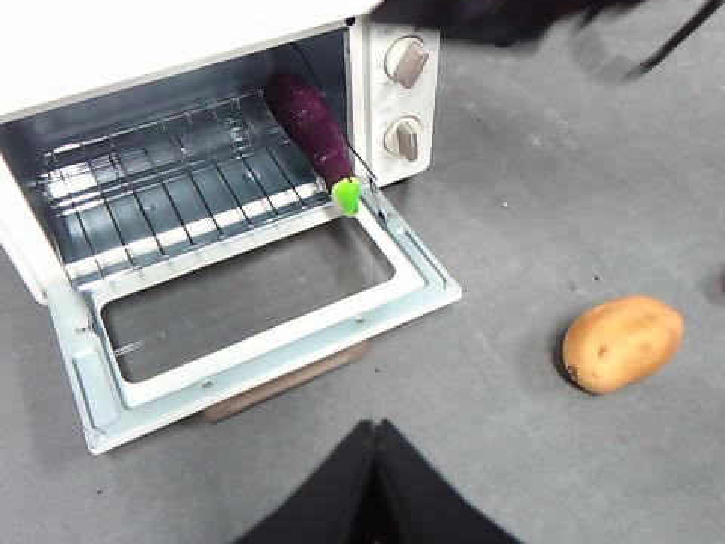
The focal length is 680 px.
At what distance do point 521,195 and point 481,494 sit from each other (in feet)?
1.019

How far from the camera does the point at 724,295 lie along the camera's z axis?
0.583 m

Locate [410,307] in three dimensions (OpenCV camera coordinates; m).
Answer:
(0.036, 0.027, 0.521)

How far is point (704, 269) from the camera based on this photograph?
23.69 inches

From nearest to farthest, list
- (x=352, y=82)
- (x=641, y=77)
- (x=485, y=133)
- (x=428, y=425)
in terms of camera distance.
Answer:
(x=428, y=425) → (x=352, y=82) → (x=485, y=133) → (x=641, y=77)

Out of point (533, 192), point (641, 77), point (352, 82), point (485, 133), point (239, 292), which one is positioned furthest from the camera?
point (641, 77)

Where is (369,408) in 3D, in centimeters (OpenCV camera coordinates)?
(0.5, 10.5, 52.1)

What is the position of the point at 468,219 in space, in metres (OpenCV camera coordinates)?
(0.101, -0.049, 0.649)

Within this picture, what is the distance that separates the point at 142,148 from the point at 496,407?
402 millimetres

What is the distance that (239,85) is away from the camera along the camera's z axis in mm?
694

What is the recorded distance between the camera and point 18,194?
1.566ft

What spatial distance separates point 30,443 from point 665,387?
482 millimetres

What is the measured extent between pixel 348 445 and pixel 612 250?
0.555m

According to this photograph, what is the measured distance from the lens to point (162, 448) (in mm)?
505

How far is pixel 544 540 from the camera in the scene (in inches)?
17.80

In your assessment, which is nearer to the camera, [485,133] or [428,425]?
[428,425]

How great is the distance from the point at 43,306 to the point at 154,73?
9.79 inches

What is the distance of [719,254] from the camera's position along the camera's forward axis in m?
0.614

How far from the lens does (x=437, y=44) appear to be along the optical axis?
0.550 meters

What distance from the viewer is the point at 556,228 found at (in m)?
0.639

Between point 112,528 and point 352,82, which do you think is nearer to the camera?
point 112,528

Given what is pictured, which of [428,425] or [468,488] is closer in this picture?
[468,488]

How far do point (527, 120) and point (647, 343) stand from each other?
33.4 cm
